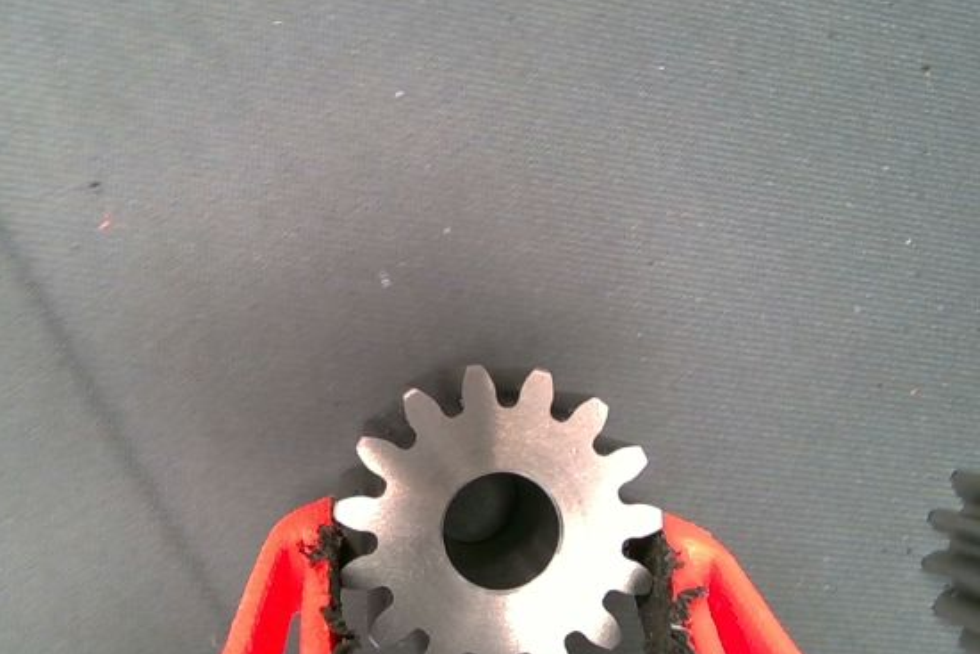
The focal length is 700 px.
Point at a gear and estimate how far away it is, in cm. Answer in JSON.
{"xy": [494, 439], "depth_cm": 9.2}
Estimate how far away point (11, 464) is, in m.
0.105
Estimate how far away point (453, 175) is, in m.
0.114
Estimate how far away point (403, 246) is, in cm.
11.3
